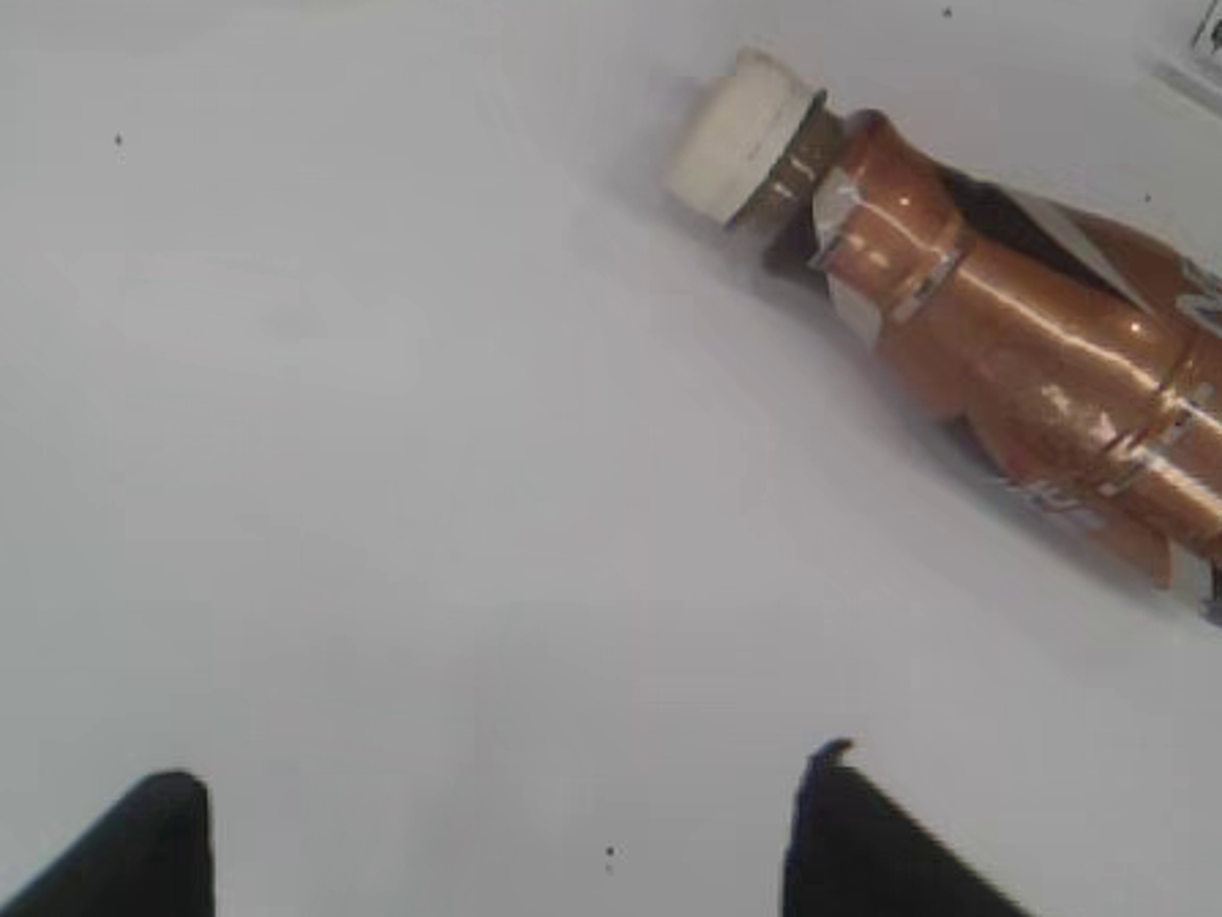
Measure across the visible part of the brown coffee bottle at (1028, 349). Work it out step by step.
True size ≈ 4.9 cm
Opposite edges: (969, 438), (1113, 223)
Apparent size = sqrt((1113 - 969)^2 + (438 - 223)^2) = 259 px
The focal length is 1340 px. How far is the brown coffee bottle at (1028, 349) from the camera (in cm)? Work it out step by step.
Distance = focal length * true size / apparent size = 1340 * 4.9 / 259 = 25.4 cm
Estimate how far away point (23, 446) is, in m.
0.29
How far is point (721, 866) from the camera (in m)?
0.31
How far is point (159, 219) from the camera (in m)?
0.29
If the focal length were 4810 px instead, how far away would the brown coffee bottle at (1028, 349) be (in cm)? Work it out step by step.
Distance = focal length * true size / apparent size = 4810 * 4.9 / 259 = 91.0 cm
